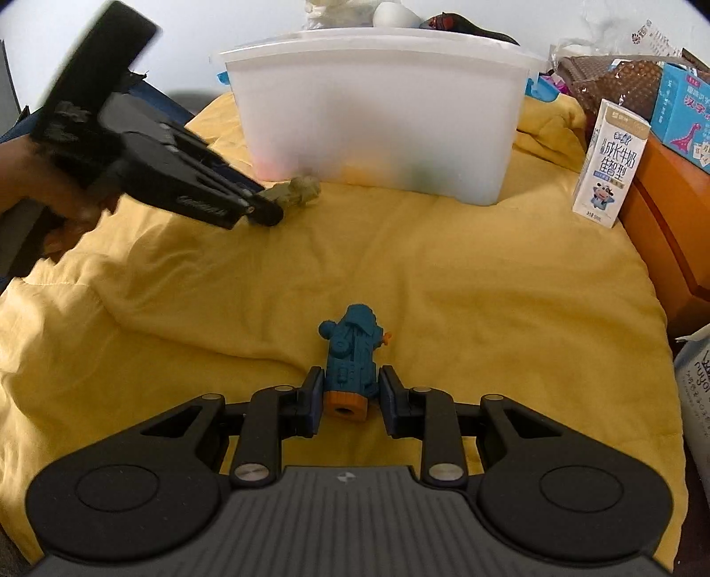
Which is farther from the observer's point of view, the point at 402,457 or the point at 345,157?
the point at 345,157

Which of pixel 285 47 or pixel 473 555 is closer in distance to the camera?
pixel 473 555

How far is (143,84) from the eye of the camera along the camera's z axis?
500mm

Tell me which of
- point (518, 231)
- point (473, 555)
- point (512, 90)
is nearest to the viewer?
point (473, 555)

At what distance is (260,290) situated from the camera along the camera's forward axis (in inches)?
7.86

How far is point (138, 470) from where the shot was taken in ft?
0.163

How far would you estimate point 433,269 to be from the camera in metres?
0.207

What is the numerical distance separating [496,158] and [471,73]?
7.2 centimetres

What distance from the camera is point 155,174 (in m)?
0.117

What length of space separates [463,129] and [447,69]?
4.9 centimetres

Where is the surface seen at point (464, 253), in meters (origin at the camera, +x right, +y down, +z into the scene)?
(0.075, -0.033, 0.217)

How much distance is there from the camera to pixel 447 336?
173 mm

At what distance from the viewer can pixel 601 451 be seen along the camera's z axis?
0.178 feet

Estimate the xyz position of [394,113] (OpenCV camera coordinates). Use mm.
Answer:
(28, -137, 213)

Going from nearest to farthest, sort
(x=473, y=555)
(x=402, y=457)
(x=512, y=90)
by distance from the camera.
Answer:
(x=473, y=555)
(x=402, y=457)
(x=512, y=90)

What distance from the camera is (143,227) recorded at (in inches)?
9.66

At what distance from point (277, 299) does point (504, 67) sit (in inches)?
8.34

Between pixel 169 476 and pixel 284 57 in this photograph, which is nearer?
pixel 169 476

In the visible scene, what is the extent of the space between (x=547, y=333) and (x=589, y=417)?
0.184 ft

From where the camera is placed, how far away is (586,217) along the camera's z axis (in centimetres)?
25.0

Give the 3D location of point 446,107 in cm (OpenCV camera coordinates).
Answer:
(6.4, -13.7, 19.9)

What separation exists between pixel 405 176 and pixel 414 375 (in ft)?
0.553

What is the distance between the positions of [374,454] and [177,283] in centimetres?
16.6
